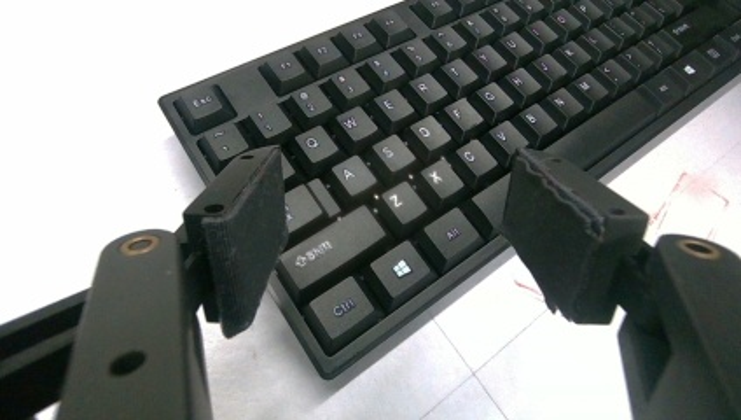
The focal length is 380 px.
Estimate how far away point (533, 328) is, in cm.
14.4
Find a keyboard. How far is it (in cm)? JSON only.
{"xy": [399, 104], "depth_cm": 15.9}
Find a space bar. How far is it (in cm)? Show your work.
Location: (603, 133)
Edge pixels: (594, 118), (614, 148)
Apparent size = √((614 − 594)² + (148 − 118)²) = 36 px
Real size ≈ 1.6 cm
Distance from the camera = focal length × real size ÷ apparent size = 380 × 1.6 ÷ 36 = 16.9 cm
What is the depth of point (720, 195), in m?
0.183
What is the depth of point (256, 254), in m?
0.088
